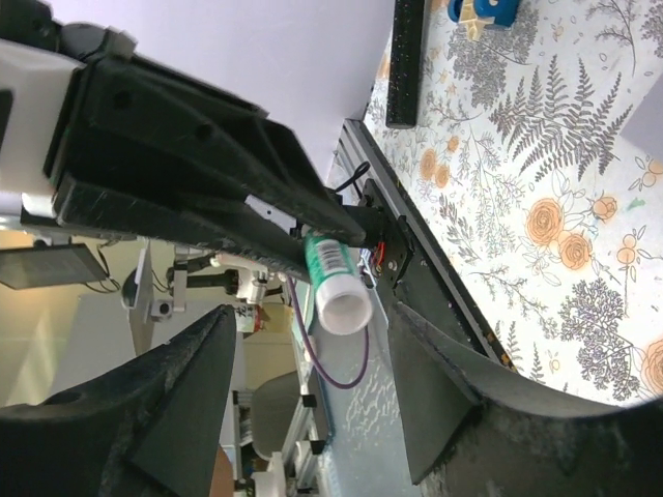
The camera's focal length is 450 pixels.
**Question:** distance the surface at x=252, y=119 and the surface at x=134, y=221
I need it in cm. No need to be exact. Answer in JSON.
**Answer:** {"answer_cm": 7}

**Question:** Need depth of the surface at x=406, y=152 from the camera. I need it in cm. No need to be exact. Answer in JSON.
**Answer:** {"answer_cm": 63}

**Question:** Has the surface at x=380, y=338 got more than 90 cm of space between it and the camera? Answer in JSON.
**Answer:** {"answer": false}

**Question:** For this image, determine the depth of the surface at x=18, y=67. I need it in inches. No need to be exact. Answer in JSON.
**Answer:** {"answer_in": 6}

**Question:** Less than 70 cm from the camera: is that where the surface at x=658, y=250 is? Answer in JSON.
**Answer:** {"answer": true}

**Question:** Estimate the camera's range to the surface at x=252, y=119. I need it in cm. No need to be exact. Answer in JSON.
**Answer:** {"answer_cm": 21}

